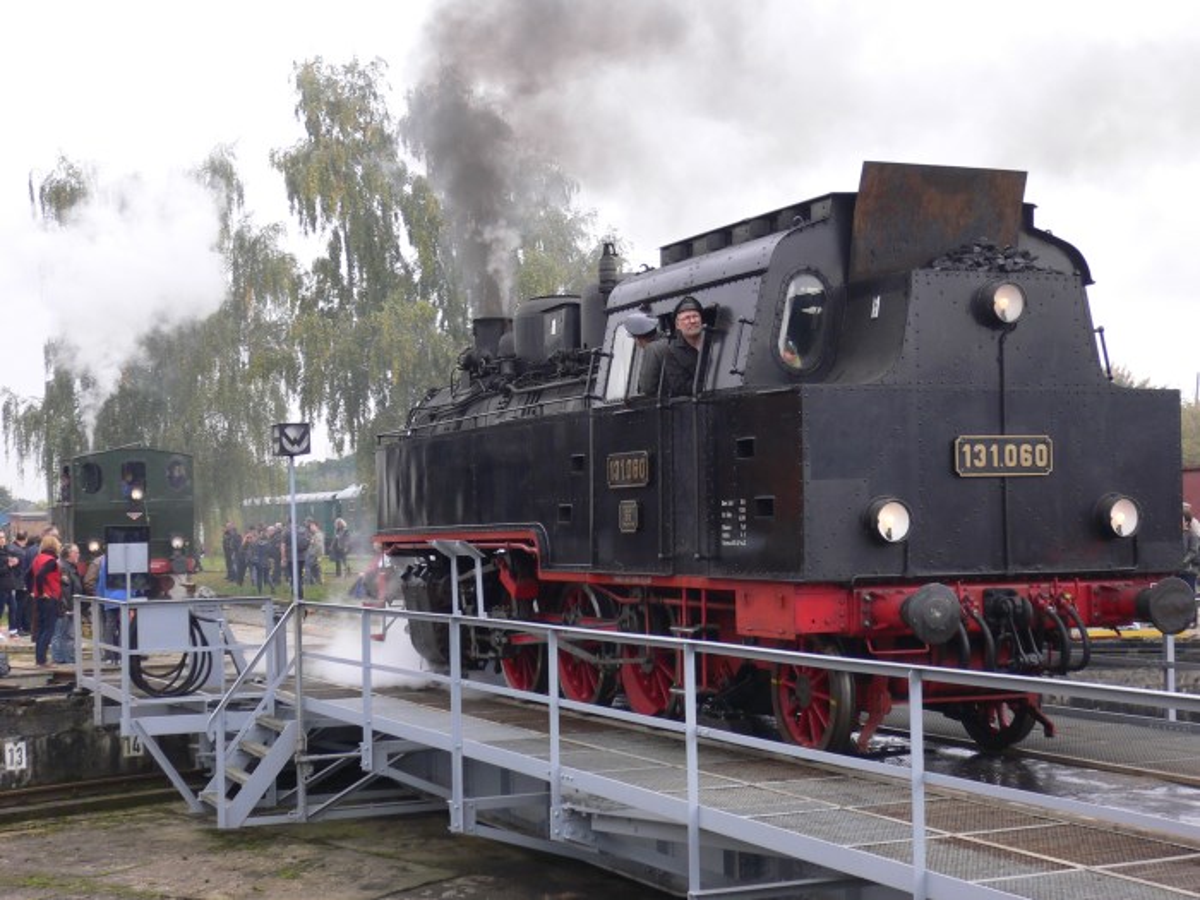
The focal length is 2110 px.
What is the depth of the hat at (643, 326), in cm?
1569.1
